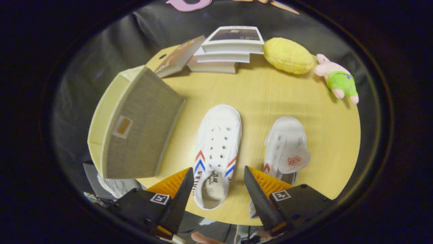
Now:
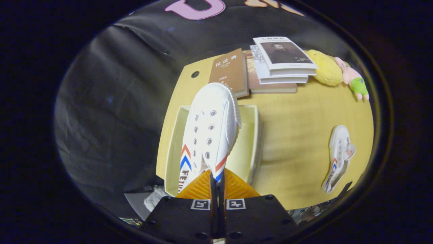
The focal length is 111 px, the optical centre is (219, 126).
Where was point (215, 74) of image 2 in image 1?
[170, 56]
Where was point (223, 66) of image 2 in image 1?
[179, 49]
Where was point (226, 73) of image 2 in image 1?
[175, 54]
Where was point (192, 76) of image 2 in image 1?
[159, 58]
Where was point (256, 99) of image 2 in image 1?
[190, 77]
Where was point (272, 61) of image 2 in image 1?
[211, 39]
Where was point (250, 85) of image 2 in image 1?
[188, 63]
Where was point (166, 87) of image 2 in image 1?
hidden
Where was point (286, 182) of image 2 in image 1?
hidden
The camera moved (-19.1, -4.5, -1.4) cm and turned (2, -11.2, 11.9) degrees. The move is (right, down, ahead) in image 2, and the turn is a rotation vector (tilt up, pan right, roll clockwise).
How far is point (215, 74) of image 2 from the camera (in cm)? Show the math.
Same point in image 1: (170, 56)
Lens distortion: too large to triangulate
Depth ≈ 42.2 cm
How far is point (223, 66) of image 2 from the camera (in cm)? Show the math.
Same point in image 1: (179, 49)
Lens distortion: too large to triangulate
Depth ≈ 40.8 cm
